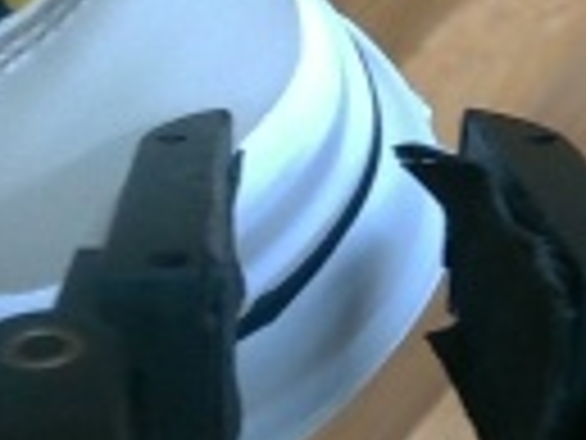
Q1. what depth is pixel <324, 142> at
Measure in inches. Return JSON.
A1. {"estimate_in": 5.3}

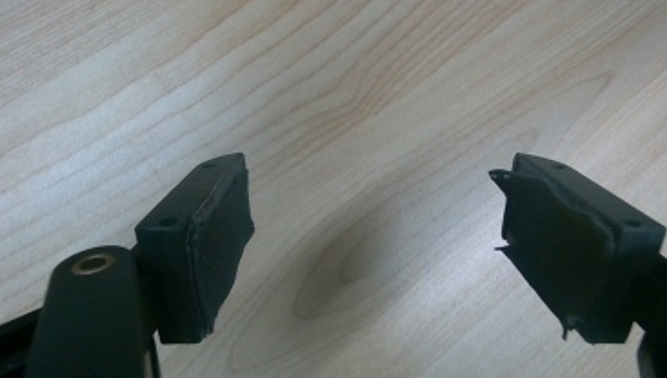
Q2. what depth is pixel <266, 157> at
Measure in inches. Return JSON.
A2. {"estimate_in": 6.2}

